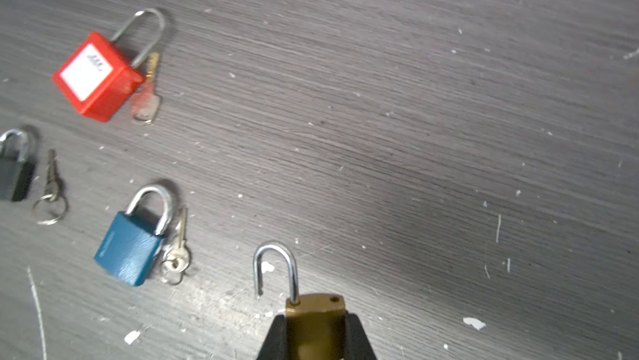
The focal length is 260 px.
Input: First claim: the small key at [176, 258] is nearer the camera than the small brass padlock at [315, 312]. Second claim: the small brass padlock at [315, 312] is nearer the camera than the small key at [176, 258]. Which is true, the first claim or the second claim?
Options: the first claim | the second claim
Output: the second claim
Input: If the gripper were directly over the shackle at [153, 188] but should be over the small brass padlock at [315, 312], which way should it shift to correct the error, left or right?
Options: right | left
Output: right
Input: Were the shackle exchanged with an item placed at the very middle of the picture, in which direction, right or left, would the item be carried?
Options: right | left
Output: left
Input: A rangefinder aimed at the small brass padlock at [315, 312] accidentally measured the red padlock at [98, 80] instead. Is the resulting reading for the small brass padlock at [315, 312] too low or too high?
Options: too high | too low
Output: too high
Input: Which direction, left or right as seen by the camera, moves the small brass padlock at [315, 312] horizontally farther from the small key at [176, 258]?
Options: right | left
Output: right
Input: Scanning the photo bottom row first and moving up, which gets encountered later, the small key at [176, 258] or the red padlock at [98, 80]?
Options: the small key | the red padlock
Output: the red padlock
